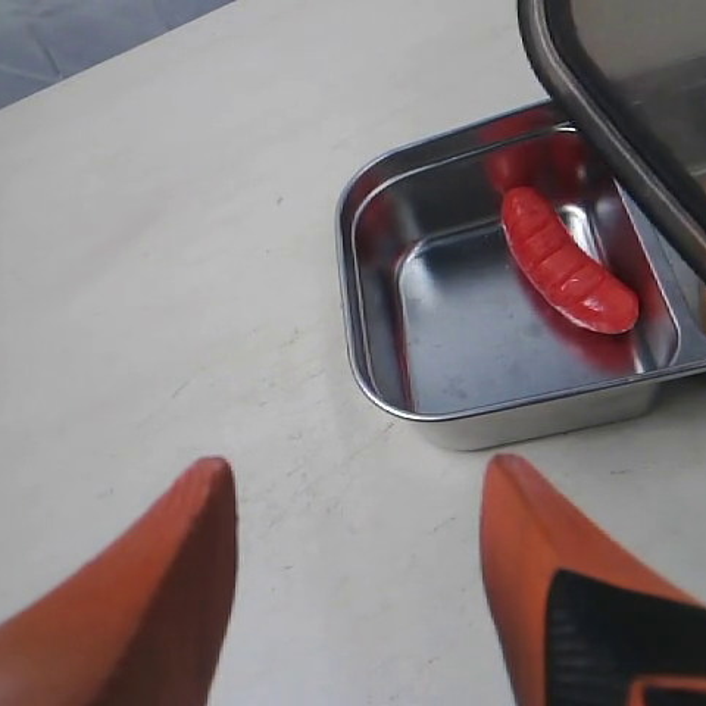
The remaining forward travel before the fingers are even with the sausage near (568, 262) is 22.2 cm.
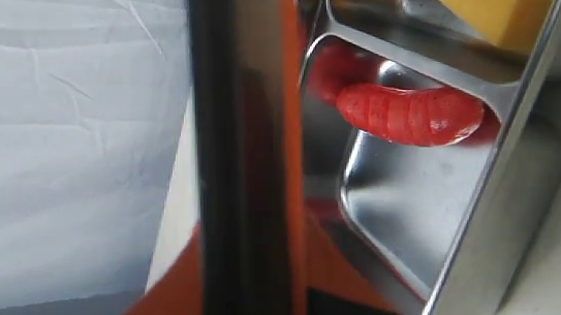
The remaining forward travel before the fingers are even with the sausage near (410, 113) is 13.2 cm.
